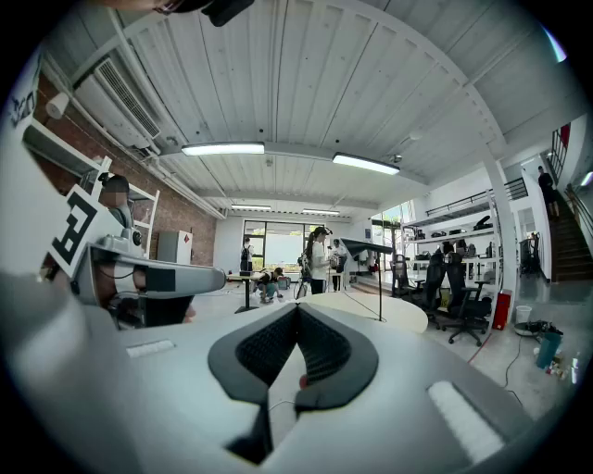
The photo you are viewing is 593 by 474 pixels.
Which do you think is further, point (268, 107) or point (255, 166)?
point (255, 166)

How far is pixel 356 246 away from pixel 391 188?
2.92m

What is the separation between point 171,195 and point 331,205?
3685mm

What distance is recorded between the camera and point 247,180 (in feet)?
8.84

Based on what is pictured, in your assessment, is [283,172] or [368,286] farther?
[368,286]

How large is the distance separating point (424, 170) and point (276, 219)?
3901 mm

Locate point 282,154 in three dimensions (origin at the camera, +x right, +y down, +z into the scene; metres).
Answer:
(-0.235, -1.093, 1.686)

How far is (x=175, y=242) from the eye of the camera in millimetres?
1948

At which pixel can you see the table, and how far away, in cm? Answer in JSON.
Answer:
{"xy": [371, 310], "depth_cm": 77.3}

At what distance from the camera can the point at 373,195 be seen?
3.17m

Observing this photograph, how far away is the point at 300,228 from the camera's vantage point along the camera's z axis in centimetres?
438.4

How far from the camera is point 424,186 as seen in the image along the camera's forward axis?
2193 millimetres

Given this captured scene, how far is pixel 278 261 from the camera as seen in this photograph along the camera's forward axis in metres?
4.24

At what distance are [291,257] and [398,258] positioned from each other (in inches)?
116.53

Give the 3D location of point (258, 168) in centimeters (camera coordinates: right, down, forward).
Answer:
(-74.6, -122.9, 229.7)

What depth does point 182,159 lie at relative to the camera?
1.83 metres

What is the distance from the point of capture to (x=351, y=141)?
62.85 inches

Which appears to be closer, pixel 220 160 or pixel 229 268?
pixel 220 160
